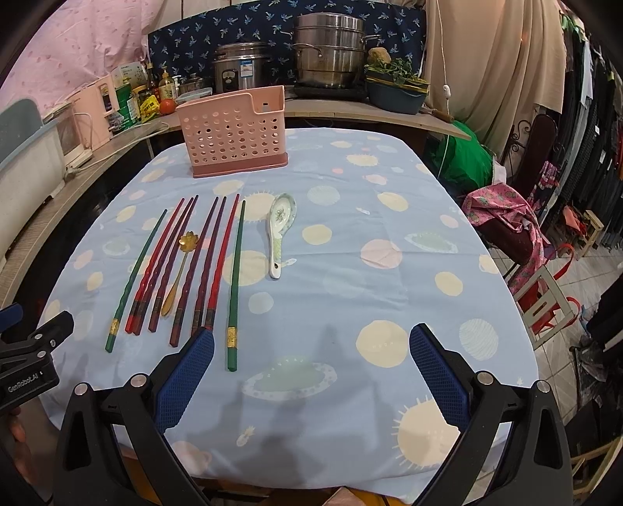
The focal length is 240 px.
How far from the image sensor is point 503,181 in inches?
30.96

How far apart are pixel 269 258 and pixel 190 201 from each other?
190 millimetres

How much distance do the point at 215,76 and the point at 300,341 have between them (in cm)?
106.6

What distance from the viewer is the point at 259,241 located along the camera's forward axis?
0.282 metres

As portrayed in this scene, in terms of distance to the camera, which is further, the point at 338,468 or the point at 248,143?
the point at 248,143

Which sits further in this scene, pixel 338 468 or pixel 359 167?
pixel 359 167

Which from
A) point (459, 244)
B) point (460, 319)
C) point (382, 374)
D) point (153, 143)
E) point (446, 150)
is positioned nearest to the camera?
point (382, 374)

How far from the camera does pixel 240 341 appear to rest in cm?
19.9

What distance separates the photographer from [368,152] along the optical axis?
464mm

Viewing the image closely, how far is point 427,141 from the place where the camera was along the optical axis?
2.700ft

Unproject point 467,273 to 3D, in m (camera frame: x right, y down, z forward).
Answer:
(0.186, 0.015, 0.248)

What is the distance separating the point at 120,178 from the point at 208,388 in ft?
2.432

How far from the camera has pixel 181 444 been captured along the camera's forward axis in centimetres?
13.0

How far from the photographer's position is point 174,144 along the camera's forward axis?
0.726 meters

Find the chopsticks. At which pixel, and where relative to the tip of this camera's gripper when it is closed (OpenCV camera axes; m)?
(190, 276), offset (-0.137, -0.021, 0.114)

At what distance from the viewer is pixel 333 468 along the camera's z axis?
0.127 m

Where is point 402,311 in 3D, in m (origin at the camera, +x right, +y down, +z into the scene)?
(0.085, 0.047, 0.218)

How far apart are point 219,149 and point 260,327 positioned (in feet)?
1.065
